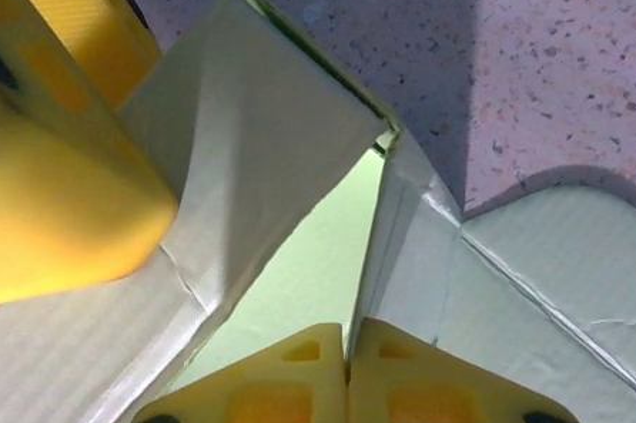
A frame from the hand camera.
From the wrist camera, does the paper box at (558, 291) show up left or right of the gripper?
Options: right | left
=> right
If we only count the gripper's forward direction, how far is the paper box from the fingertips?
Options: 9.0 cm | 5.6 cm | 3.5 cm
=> 5.6 cm
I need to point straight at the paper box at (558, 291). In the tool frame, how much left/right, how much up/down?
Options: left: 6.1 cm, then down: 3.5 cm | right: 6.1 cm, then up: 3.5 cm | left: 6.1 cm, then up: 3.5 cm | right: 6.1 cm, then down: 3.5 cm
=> right: 6.1 cm, then down: 3.5 cm
